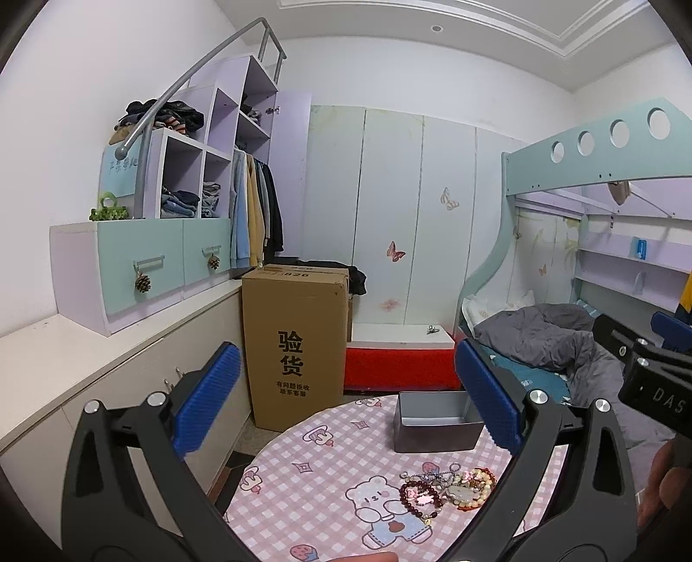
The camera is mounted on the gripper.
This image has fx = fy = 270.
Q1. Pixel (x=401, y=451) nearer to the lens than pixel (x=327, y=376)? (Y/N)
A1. Y

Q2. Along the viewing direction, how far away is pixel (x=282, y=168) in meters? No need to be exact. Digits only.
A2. 1.6

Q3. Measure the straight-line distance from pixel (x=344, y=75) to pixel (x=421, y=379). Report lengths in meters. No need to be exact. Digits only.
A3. 2.1

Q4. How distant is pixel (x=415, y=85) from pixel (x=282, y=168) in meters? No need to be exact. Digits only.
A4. 1.1

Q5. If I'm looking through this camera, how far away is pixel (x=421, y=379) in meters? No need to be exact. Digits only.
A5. 1.5

